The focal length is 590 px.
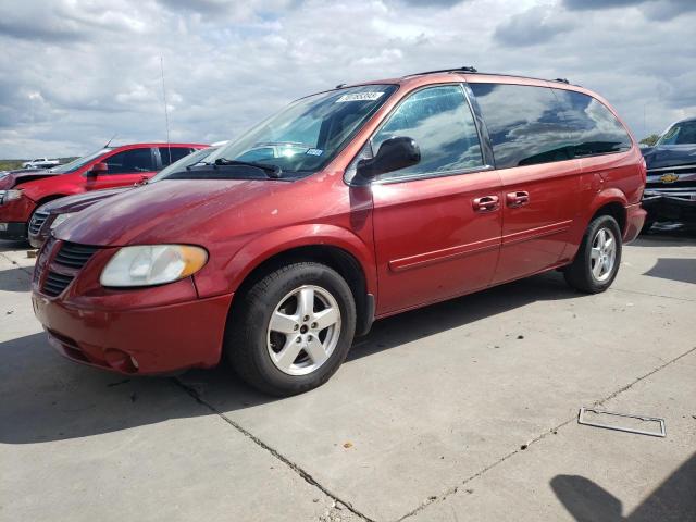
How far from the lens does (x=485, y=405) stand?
307 centimetres

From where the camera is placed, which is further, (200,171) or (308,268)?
(200,171)

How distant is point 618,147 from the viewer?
17.0 ft

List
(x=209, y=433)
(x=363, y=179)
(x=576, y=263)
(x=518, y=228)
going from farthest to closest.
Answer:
(x=576, y=263)
(x=518, y=228)
(x=363, y=179)
(x=209, y=433)

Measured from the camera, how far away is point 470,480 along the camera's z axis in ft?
7.86

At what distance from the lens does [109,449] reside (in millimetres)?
2766

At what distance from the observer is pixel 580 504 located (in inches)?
87.9

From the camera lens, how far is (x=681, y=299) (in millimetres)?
4996

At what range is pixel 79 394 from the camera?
3.38m

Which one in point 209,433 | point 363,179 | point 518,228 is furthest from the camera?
point 518,228

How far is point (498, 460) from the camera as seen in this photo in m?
2.54

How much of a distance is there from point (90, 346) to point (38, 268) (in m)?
0.77

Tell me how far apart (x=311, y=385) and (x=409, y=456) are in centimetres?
85

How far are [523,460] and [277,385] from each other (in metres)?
1.29

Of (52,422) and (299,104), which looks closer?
(52,422)

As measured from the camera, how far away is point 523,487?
2.34 m

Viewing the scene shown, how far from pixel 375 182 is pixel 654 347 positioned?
6.96ft

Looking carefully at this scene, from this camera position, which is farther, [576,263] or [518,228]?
[576,263]

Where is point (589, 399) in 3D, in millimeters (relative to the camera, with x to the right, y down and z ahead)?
(1262, 723, 3100)

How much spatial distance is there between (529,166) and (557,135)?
557 mm

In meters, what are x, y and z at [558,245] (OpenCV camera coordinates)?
(1.66, -0.12, 4.69)

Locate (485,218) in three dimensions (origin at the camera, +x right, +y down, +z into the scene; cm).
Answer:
(92, -29, 399)

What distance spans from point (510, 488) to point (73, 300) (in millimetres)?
2167
